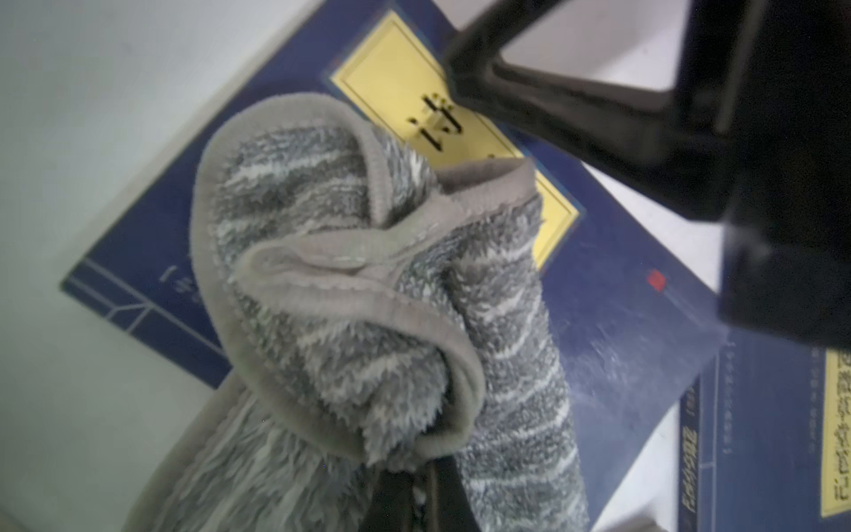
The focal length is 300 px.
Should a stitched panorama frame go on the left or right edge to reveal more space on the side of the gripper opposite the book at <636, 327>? Left
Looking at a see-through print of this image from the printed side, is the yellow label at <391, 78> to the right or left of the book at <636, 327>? Left
